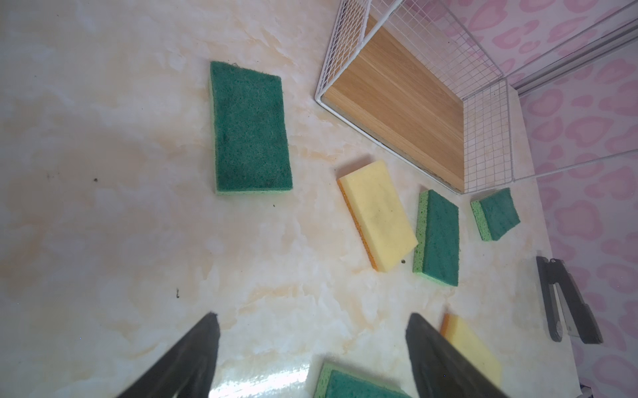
Which is at a greater distance from the camera, the yellow sponge at pixel (x=369, y=191) or the dark green sponge at pixel (x=495, y=210)? Answer: the dark green sponge
What's the biggest dimension of the yellow sponge at pixel (x=369, y=191)? Report lengths in meters. Answer: 0.114 metres
I want to know how far the yellow sponge at pixel (x=369, y=191) is from the dark green sponge at pixel (x=495, y=210). Report lengths in meters. Answer: 0.301 metres
